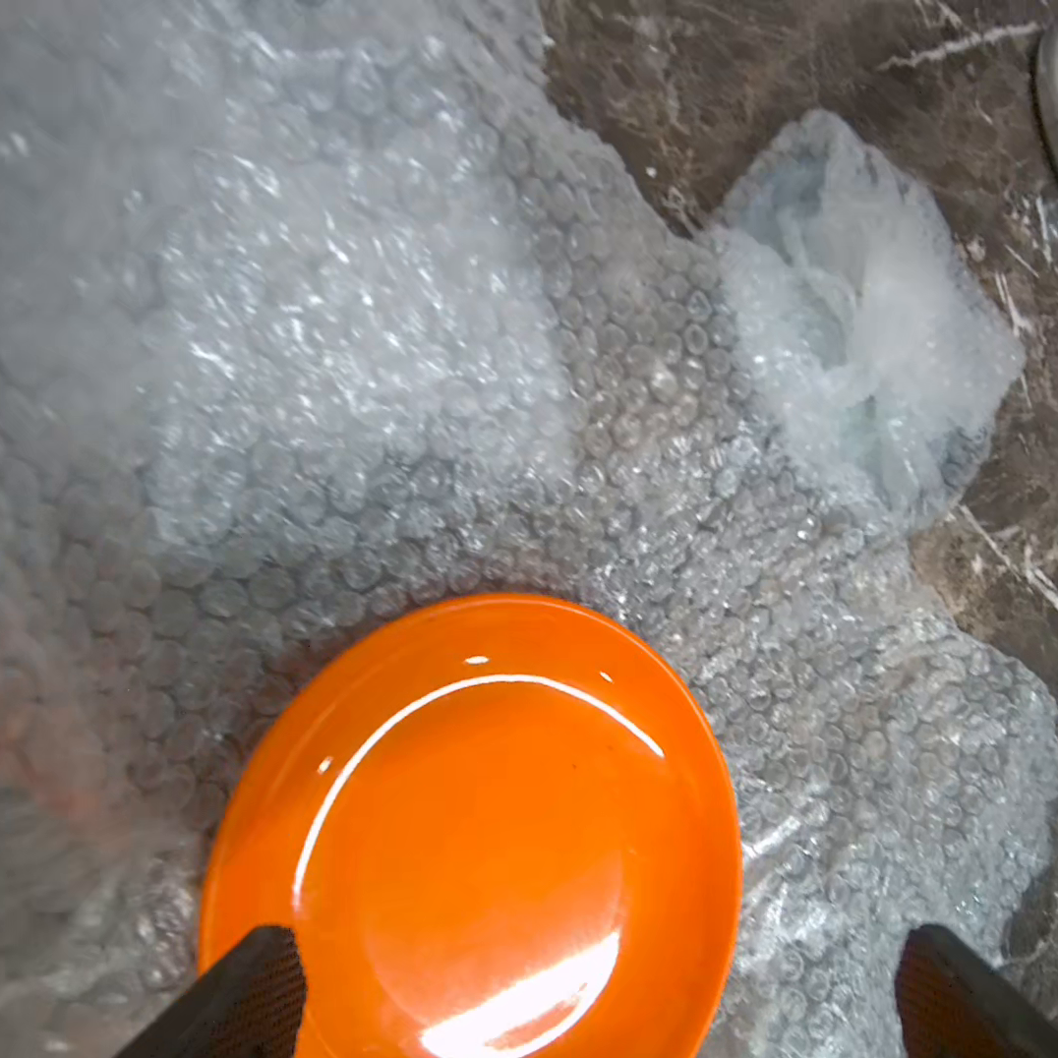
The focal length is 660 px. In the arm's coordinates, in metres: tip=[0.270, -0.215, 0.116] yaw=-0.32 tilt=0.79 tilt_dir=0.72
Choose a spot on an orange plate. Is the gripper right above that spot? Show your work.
Orange plate: pixel (481, 825)
Going straight down, the gripper lands at: (428, 847)
Offset right in the picture ≈ 0.015 m
Offset up in the picture ≈ 0.005 m
Picture right, in the arm's axes = (cos(yaw), sin(yaw)) = (cos(-0.32), sin(-0.32)) = (0.949, -0.315)
Picture up, in the arm's axes = (-sin(yaw), cos(yaw)) = (0.315, 0.949)
Move = offset right * picture right + offset up * picture up = 0.015 * (0.949, -0.315) + 0.005 * (0.315, 0.949) = (0.016, 0.000) m
Target = tip + move = (0.270, -0.215) + (0.016, 0.000) = (0.286, -0.215) m
Length of the move = sqrt(0.016^2 + 0.000^2) = 0.016 m
Lined up (within 0.02 m)? 0.016 < 0.02, so yes
